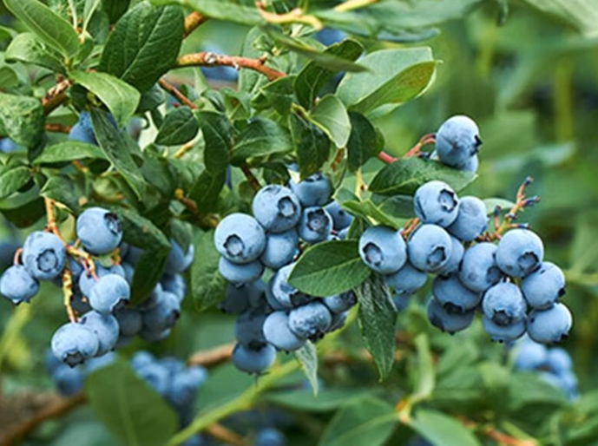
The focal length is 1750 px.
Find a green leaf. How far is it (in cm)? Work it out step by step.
Pixel: (417, 176)
Endpoints: (371, 180), (475, 173)
Apparent span = √((475 − 371)² + (180 − 173)²) = 104 px
Real span ≈ 3.3 cm
Depth = focal length × real span ÷ apparent span = 1750 × 3.3 ÷ 104 = 55.5 cm
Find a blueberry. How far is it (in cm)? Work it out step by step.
Pixel: (457, 141)
Endpoints: (450, 165), (464, 115)
Apparent span = √((464 − 450)² + (165 − 115)²) = 52 px
Real span ≈ 1.6 cm
Depth = focal length × real span ÷ apparent span = 1750 × 1.6 ÷ 52 = 53.8 cm
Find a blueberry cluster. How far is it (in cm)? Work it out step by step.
Pixel: (470, 269)
Endpoints: (370, 227), (569, 319)
Apparent span = √((569 − 370)² + (319 − 227)²) = 219 px
Real span ≈ 6.9 cm
Depth = focal length × real span ÷ apparent span = 1750 × 6.9 ÷ 219 = 55.1 cm
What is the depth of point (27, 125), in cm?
57.0
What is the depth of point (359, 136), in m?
0.563
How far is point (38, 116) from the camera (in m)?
0.574
